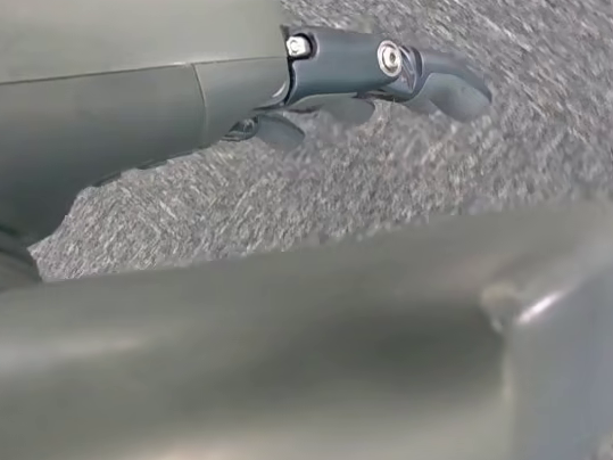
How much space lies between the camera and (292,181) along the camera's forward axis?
1.619 ft

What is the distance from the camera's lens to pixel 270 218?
1.653 ft

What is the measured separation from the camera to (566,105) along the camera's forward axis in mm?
396

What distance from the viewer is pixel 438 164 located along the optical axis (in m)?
0.440

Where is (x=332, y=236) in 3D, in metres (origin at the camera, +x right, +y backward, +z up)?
(0.027, -0.481, -0.006)

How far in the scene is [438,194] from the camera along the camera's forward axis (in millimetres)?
442

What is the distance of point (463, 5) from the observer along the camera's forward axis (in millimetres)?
427

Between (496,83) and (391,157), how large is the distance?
11.4 centimetres

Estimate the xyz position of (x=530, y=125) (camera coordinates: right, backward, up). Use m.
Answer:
(0.196, -0.409, 0.091)

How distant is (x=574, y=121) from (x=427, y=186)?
138mm

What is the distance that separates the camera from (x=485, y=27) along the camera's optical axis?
16.54 inches

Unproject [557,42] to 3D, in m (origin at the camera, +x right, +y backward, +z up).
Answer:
(0.217, -0.398, 0.162)

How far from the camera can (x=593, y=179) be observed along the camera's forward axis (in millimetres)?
390

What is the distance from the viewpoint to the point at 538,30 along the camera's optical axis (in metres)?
0.404
